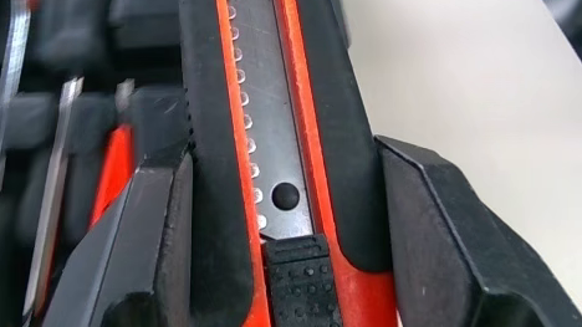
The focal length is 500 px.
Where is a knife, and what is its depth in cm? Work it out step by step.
Position in the image: (264, 102)
Edges: (191, 122), (366, 117)
Span in the image = √((366 - 191)² + (122 - 117)²) = 175 px
Real span ≈ 3.6 cm
Distance from the camera = focal length · real span / span in the image = 500 · 3.6 / 175 = 10.3 cm
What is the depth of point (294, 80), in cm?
10.6
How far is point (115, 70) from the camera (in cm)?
18.8
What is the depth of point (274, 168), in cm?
10.0
